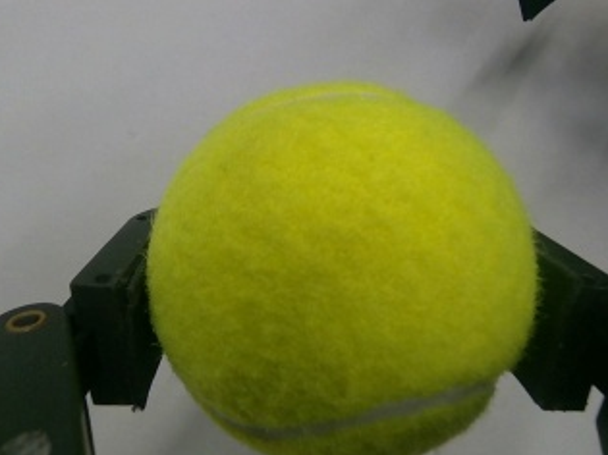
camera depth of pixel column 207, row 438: 144 mm
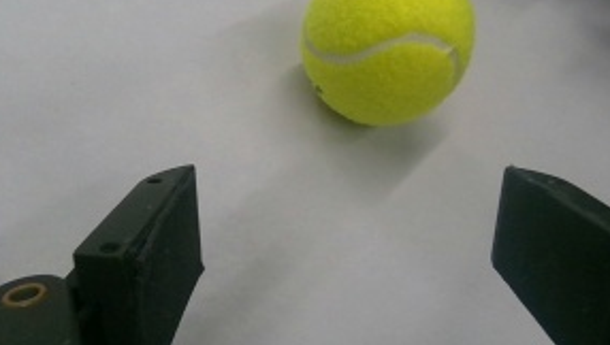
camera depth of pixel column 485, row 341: 166 mm
